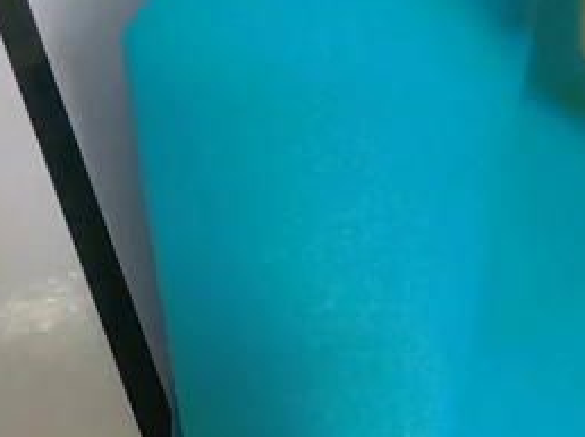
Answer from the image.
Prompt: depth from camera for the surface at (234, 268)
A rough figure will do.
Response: ~9 cm

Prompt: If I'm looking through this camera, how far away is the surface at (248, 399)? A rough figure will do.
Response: ~9 cm

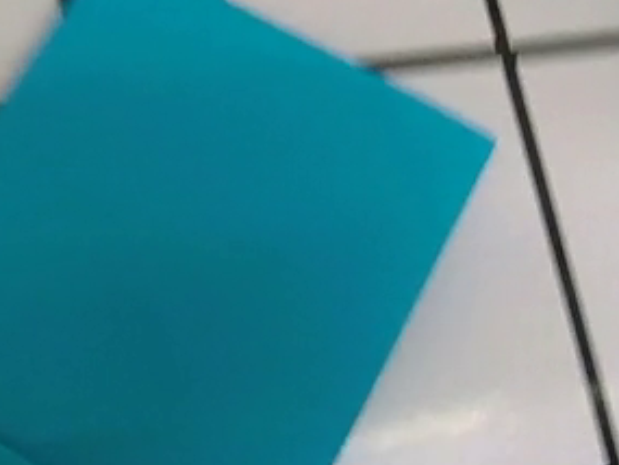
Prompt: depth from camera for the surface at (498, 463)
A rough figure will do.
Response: ~18 cm

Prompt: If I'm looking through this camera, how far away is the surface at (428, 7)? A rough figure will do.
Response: ~21 cm

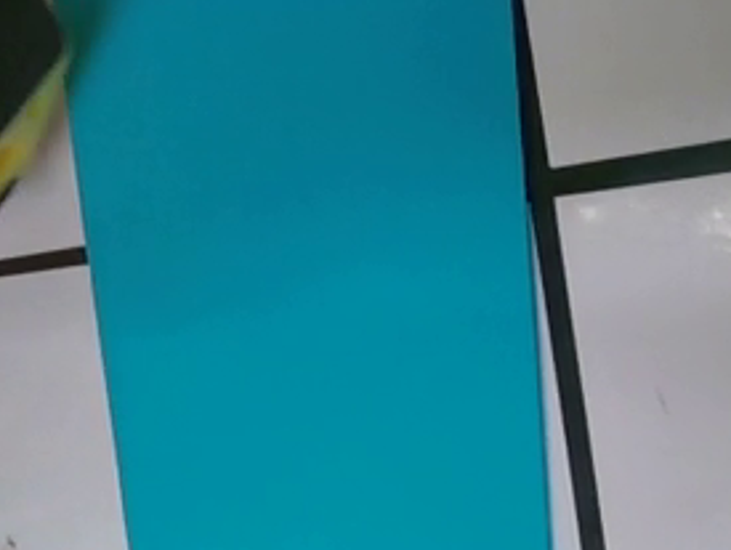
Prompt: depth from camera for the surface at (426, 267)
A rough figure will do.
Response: ~16 cm

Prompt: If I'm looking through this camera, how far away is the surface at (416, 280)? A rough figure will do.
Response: ~16 cm

